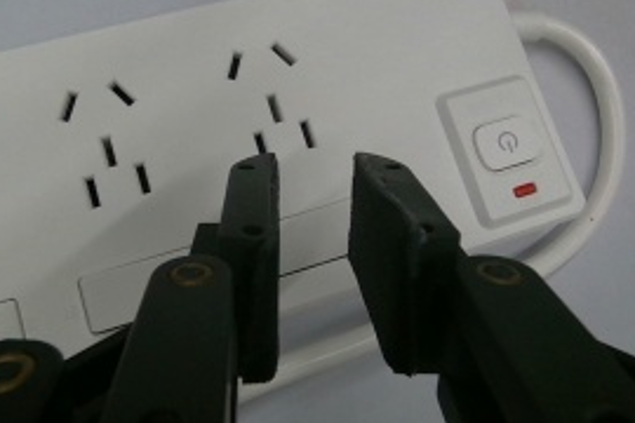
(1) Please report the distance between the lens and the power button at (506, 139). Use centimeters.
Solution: 14 centimeters.
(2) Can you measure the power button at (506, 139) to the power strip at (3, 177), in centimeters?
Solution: 13 centimeters.
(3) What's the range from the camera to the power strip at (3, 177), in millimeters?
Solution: 125 millimeters.
